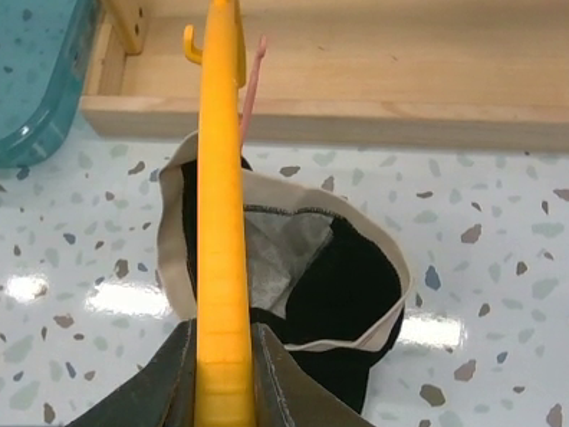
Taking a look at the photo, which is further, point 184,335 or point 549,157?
point 549,157

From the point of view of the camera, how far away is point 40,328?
1.680 feet

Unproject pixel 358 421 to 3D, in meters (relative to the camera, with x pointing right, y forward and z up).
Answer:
(0.011, 0.079, -0.030)

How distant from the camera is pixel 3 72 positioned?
620 millimetres

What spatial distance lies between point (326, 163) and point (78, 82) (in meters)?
0.25

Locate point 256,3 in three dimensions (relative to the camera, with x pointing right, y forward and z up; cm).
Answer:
(-3.1, 61.4, 21.9)

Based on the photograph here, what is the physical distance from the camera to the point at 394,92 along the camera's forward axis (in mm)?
563

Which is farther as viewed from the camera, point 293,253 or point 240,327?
point 293,253

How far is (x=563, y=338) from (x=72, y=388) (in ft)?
1.40

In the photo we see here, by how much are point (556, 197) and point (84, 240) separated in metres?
0.44

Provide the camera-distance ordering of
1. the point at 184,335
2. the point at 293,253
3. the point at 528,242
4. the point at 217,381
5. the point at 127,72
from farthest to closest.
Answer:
the point at 127,72
the point at 528,242
the point at 293,253
the point at 184,335
the point at 217,381

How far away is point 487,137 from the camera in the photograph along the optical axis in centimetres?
52.1

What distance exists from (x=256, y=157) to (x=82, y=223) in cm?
18.4

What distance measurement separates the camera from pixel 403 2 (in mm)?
598

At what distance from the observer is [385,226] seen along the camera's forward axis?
1.716 ft

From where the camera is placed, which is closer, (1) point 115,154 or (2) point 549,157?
(2) point 549,157

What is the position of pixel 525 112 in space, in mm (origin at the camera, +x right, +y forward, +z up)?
(198, 496, 82)

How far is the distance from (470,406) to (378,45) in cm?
34.9

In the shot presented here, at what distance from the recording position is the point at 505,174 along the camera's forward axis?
1.746 feet

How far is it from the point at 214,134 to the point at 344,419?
83 millimetres

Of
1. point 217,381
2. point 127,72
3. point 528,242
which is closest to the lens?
point 217,381

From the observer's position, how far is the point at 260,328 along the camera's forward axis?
13.4cm

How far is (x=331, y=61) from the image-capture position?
58.2 cm
